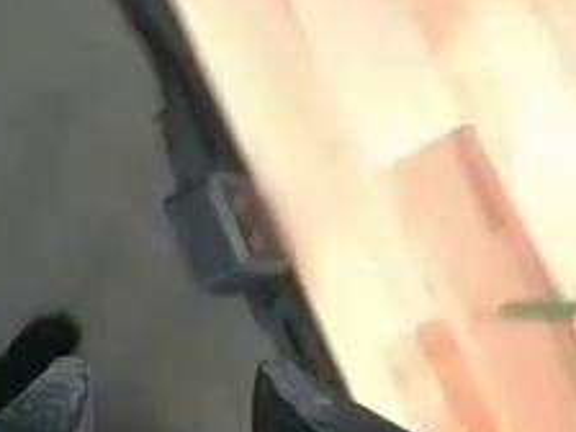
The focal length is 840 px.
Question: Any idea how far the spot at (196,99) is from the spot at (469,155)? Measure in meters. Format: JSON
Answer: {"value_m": 0.132}

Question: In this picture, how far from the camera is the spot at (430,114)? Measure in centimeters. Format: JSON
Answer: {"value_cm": 37.9}

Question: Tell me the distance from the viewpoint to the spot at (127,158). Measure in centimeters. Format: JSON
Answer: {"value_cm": 137.4}

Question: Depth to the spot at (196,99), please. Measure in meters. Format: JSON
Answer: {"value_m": 0.418}

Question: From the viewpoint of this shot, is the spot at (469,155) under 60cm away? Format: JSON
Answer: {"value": true}

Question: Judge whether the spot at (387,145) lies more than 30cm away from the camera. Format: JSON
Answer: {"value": true}

